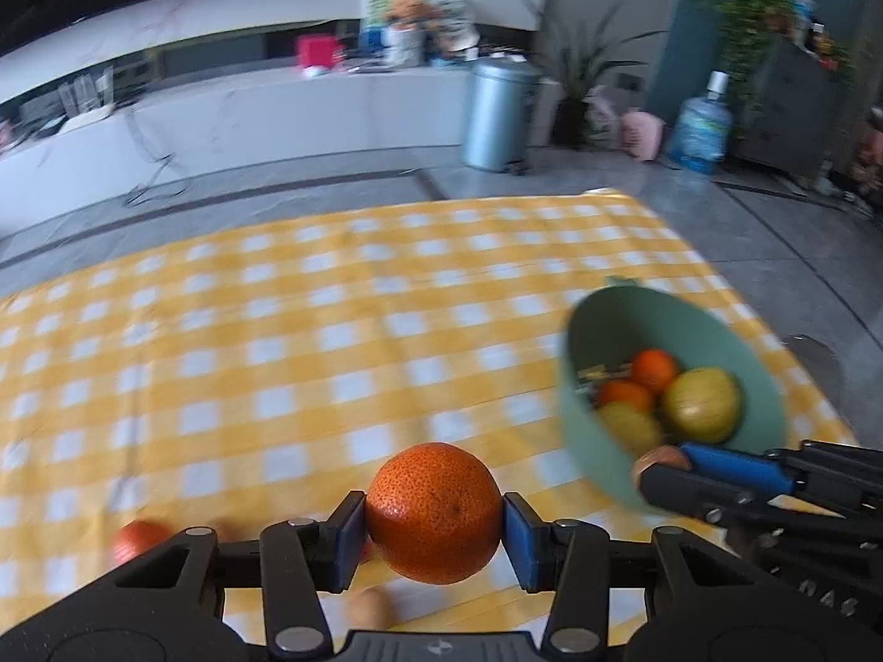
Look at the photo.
Of the yellow checked tablecloth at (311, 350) and the orange mandarin, which lies nearer to the camera?
[A] the orange mandarin [B] the yellow checked tablecloth
=> A
Seen from the camera, which is farther off, the small brown fruit or the grey bin?
[A] the grey bin [B] the small brown fruit
=> A
Does the orange mandarin measure wider than 20 mm across?
[A] No [B] Yes
=> B
